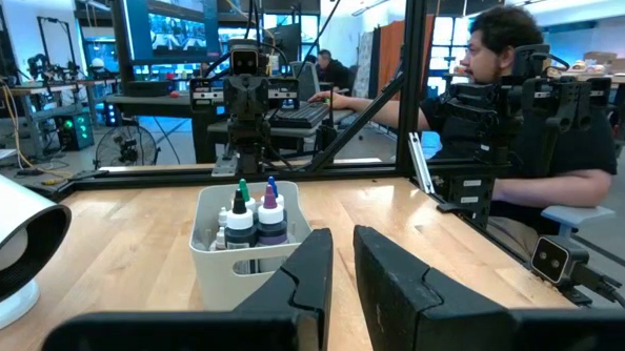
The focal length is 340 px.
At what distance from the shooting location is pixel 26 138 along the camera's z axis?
3.678 meters

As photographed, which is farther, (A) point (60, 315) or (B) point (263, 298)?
(A) point (60, 315)

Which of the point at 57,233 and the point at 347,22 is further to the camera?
the point at 347,22

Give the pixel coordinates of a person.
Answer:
(526, 121)

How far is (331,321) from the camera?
359mm

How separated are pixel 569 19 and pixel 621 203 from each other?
290.3 cm

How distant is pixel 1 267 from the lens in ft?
1.076

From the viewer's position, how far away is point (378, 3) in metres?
4.453

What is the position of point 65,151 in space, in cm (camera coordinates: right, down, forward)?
(-294.0, -28.2, 398.5)

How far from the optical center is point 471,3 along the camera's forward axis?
456.5 centimetres

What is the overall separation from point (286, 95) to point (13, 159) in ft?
14.107

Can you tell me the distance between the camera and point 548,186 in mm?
807

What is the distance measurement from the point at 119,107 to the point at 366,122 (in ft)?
3.160

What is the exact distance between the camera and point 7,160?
3494 mm

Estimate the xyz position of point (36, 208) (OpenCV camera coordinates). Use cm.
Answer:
(-26.9, 3.2, 32.5)

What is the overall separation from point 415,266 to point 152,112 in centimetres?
130.9

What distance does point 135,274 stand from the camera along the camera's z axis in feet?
1.408

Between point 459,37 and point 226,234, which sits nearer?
point 226,234
